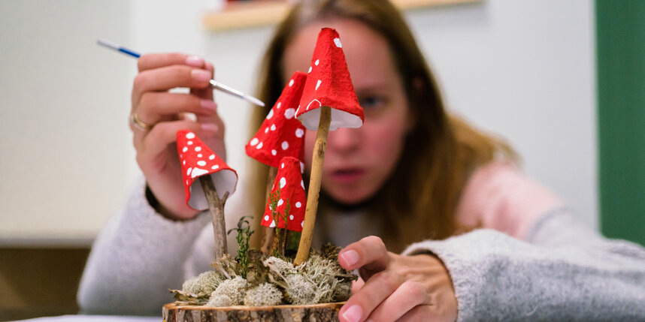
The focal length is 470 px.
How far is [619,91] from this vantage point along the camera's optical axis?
1021mm

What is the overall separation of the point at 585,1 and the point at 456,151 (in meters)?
0.62

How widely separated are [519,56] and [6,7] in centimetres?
119

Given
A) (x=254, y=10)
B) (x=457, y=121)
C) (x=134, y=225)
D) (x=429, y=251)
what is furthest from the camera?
(x=254, y=10)

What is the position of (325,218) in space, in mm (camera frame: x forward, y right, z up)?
(925, 5, -113)

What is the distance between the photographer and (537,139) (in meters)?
1.29

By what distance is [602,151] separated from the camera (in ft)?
3.93

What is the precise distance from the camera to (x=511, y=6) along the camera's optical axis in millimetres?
1290

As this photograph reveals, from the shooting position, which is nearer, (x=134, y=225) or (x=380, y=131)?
(x=134, y=225)

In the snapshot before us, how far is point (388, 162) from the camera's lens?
87 centimetres

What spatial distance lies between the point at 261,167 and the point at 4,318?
0.35m

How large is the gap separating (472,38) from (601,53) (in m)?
0.32

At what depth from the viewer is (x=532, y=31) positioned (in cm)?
128

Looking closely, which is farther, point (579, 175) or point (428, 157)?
point (579, 175)

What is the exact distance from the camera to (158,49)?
152cm

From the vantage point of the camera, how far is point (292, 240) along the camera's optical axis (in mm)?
391

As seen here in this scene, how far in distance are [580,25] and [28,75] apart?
1.27 m

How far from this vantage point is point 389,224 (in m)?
0.86

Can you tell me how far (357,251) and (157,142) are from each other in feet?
0.96

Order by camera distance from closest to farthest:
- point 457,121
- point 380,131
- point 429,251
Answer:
point 429,251 → point 380,131 → point 457,121

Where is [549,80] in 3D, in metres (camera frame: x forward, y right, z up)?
(1.27, 0.62, 0.22)

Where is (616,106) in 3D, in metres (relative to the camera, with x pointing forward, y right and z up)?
(1.05, 0.66, 0.12)
